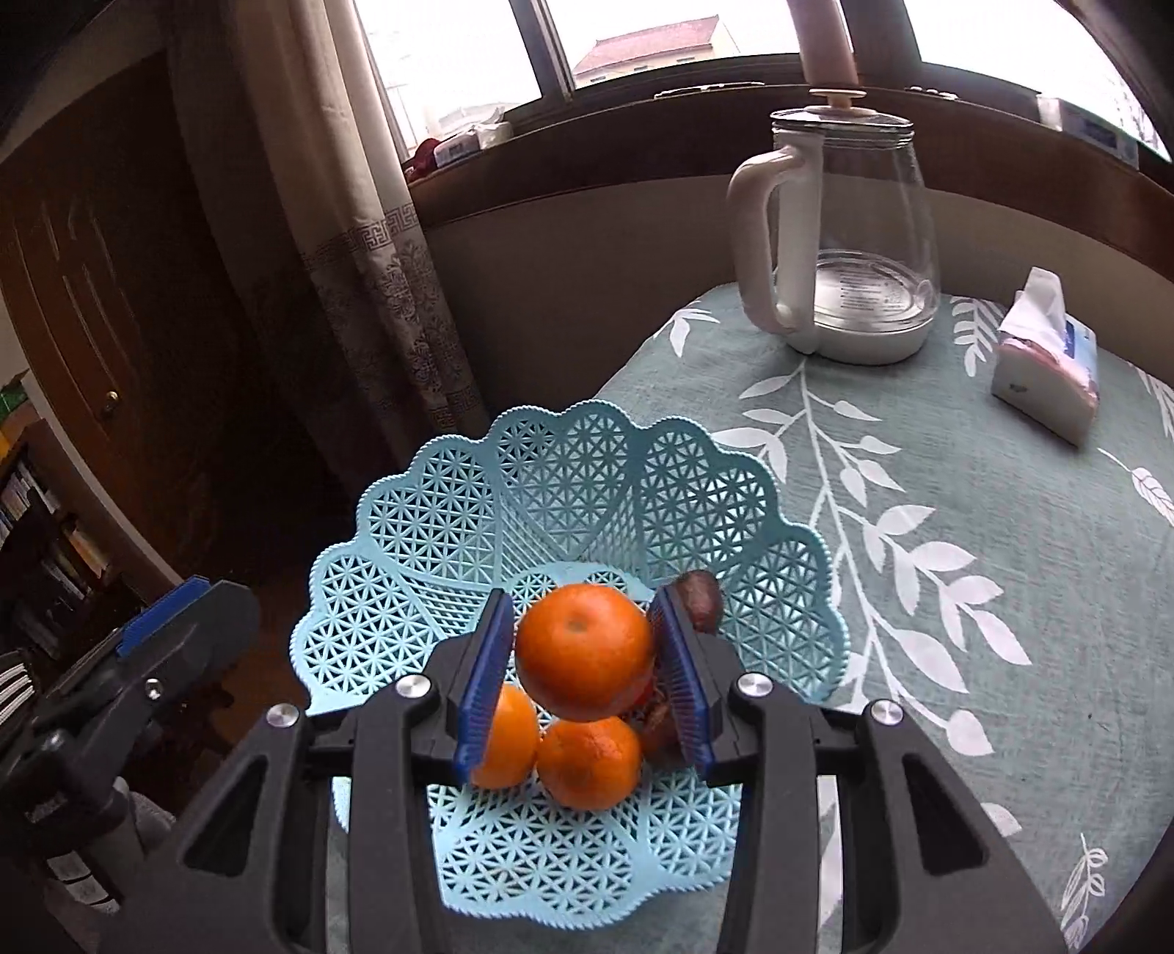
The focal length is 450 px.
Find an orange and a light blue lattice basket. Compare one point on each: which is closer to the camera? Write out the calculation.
Orange: at (585, 650), depth ≈ 9.9 cm
Light blue lattice basket: at (577, 494), depth ≈ 22.9 cm
Comparison: 9.9 < 22.9
Closer: orange
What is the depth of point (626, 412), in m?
0.301
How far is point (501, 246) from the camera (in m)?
0.716
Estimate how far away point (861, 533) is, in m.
0.198
